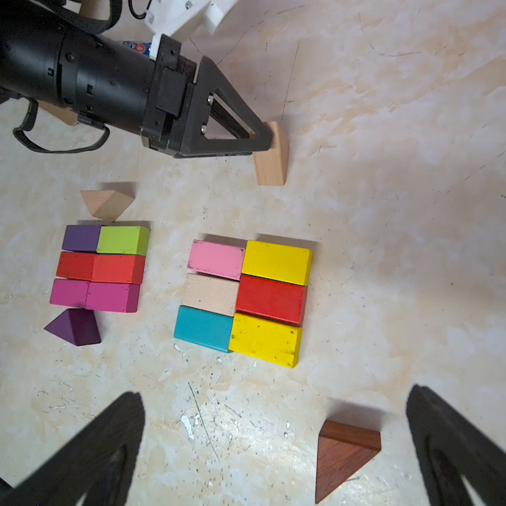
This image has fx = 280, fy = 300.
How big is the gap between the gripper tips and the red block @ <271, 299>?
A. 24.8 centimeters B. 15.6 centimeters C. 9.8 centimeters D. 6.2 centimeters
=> B
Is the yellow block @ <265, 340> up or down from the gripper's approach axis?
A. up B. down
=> B
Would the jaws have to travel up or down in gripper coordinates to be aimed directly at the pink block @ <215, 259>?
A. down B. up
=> A
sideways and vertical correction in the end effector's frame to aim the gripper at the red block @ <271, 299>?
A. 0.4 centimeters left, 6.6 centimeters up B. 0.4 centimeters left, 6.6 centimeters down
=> B
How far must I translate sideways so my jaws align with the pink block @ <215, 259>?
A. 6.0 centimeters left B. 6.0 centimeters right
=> A
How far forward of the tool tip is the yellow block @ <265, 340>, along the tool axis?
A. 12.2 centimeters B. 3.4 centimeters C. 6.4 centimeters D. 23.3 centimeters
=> A
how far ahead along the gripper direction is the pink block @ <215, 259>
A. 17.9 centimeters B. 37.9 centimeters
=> A
